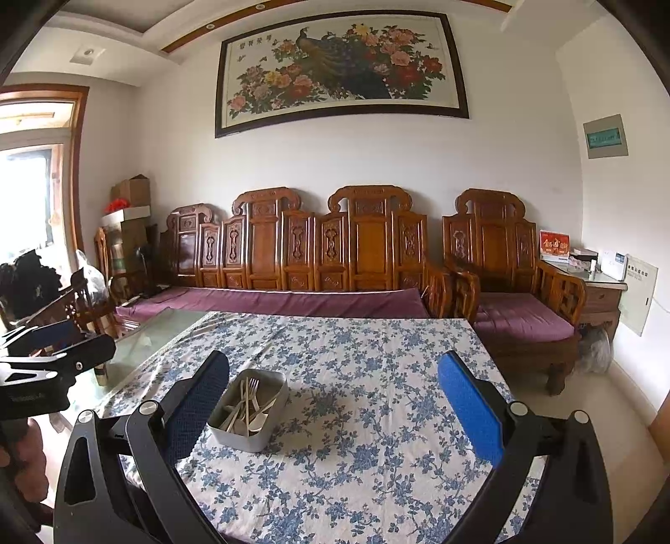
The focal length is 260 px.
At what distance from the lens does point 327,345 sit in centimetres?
80.0

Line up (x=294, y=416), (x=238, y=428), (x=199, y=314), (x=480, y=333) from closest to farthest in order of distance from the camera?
(x=238, y=428)
(x=294, y=416)
(x=480, y=333)
(x=199, y=314)

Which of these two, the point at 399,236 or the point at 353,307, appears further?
the point at 399,236

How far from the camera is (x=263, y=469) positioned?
0.367 m

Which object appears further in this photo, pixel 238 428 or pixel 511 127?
pixel 511 127

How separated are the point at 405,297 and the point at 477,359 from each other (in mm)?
778

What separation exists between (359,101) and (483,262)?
4.293 feet

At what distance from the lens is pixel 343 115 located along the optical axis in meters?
1.445

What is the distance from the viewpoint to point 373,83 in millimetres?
1316

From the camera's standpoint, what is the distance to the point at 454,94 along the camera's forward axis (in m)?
1.232

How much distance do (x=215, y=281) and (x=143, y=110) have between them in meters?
2.035

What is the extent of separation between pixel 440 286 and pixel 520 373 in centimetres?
59.6

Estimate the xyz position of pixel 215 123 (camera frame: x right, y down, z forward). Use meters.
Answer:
(-0.922, -1.242, 1.575)

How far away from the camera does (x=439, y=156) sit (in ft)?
4.618

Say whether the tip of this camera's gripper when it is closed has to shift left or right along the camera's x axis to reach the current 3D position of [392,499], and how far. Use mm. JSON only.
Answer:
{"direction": "right", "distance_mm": 95}

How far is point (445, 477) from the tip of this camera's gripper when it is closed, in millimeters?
407

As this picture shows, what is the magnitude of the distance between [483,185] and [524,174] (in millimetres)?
362

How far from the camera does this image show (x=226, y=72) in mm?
1417

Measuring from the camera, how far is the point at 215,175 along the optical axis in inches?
67.43

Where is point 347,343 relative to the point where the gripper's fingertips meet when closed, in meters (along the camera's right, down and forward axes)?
(0.044, 0.157, 0.671)

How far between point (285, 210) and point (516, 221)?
154.7 cm

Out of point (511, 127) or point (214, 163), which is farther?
point (214, 163)

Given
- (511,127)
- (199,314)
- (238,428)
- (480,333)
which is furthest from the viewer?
(511,127)

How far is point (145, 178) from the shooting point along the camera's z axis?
1802 mm

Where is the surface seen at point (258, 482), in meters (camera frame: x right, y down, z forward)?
(-0.130, 0.349, 0.336)

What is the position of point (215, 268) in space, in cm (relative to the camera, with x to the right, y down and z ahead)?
(-87.8, -10.3, 178.0)

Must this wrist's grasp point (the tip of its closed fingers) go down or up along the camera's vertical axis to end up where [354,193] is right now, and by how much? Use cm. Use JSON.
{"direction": "up", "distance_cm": 58.9}
